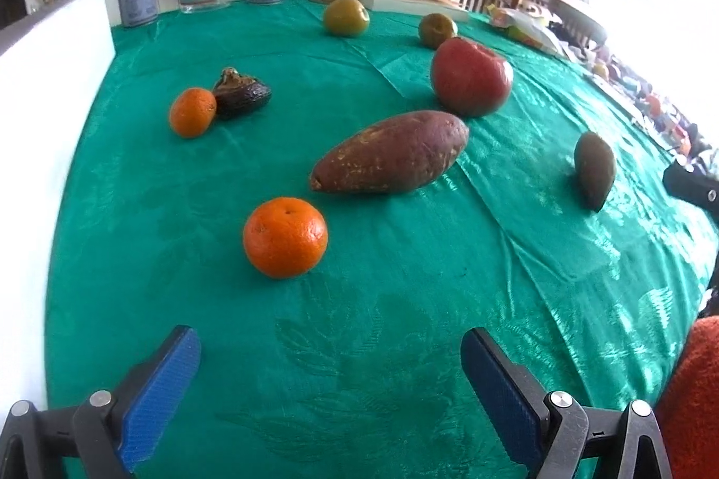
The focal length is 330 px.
The vector from the red apple seen at [472, 79] to the large sweet potato seen at [396, 155] has a length of 12 centimeters.
The estimated width of the large sweet potato seen at [396, 155] is 4 centimeters.
